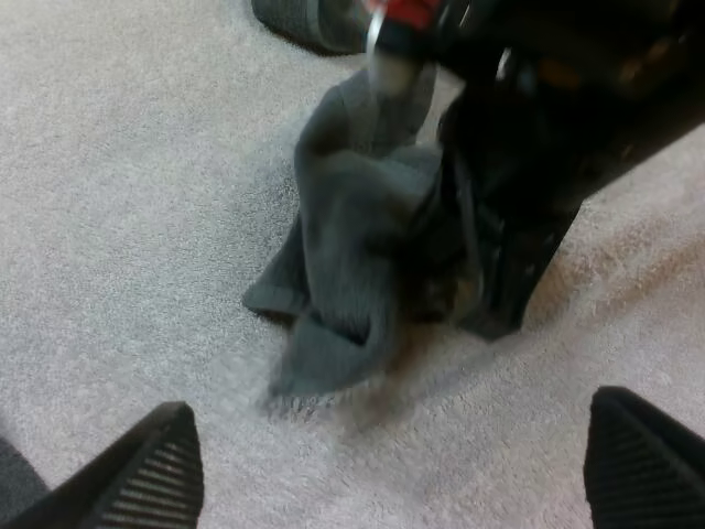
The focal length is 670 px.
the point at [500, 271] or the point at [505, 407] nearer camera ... The point at [500, 271].
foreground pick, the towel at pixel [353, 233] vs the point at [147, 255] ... The towel at pixel [353, 233].
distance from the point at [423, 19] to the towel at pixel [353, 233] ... 14 cm.
